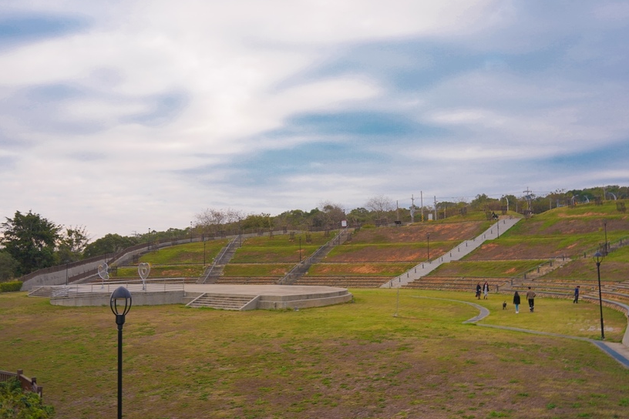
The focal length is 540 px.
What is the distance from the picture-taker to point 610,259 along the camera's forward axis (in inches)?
1801

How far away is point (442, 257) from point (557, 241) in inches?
523

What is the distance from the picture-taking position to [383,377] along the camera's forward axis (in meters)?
16.8

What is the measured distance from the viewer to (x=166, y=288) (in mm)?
40647

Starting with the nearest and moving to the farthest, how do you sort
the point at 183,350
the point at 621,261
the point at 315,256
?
the point at 183,350 < the point at 621,261 < the point at 315,256

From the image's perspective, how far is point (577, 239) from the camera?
198ft

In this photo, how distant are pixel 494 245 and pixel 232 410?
193ft

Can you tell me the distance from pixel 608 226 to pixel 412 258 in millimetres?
24397

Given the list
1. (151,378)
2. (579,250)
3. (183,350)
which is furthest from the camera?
(579,250)

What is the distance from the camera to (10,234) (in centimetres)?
7654

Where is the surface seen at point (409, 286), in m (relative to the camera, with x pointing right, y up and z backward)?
(9.83, -7.91, -55.79)

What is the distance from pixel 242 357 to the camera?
67.2ft

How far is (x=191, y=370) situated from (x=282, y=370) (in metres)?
3.29

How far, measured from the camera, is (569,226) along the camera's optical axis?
7169 centimetres

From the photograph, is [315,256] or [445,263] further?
[315,256]

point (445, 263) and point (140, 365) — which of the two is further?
point (445, 263)

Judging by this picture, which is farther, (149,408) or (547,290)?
(547,290)

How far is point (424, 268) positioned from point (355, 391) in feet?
158

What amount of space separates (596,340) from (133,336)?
20.4 meters

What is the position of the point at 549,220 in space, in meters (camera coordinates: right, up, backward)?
(34.03, -1.62, -77.60)

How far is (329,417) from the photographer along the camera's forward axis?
13.5 metres

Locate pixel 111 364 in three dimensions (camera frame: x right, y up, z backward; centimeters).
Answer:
(-767, -587, -2061)

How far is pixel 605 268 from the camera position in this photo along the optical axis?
4255 centimetres
